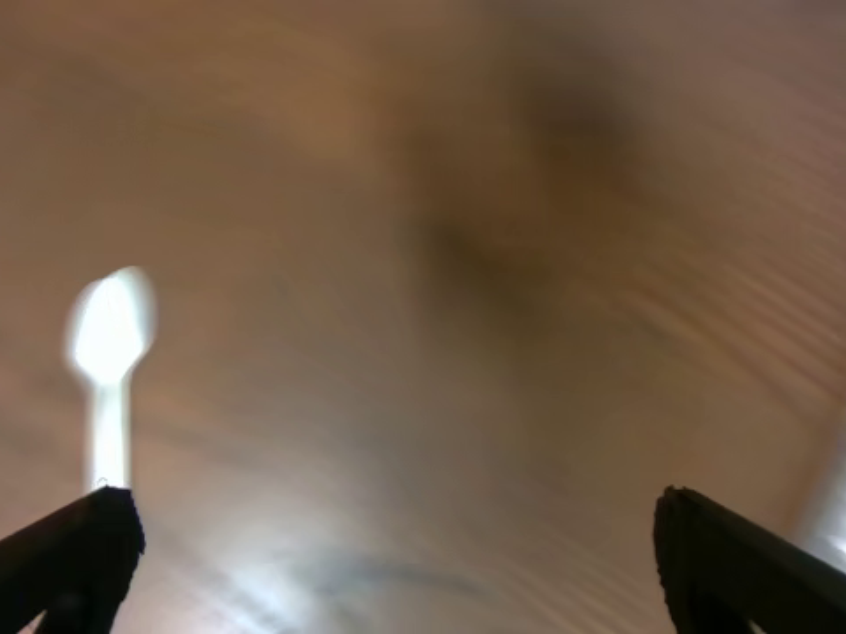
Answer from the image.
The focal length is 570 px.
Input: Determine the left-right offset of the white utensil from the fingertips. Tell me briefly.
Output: About 17.0 centimetres to the left.
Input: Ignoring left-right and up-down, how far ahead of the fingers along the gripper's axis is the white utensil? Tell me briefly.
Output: 23.5 centimetres in the pointing direction.
